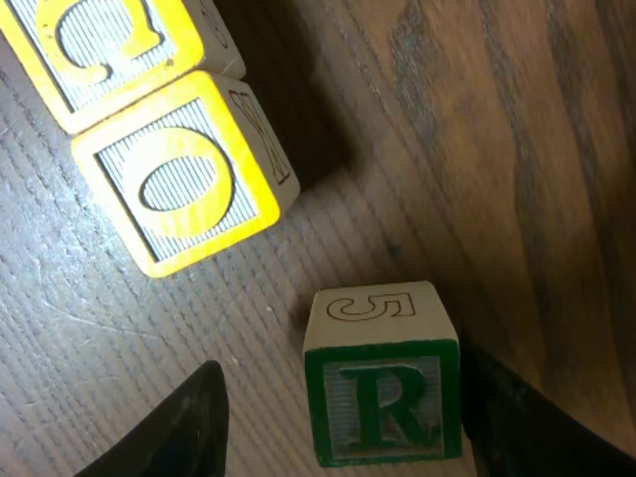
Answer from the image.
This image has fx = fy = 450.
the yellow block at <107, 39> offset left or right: 1.5 in to the left
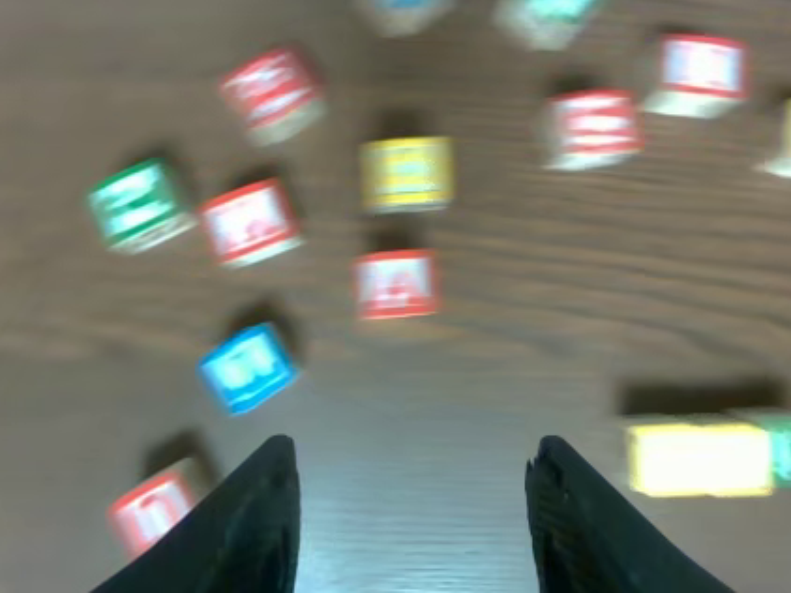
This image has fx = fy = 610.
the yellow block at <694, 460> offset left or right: 5.2 in to the right
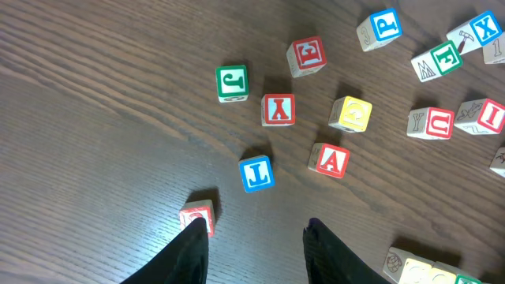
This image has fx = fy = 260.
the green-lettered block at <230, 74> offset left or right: 0.9 in to the left
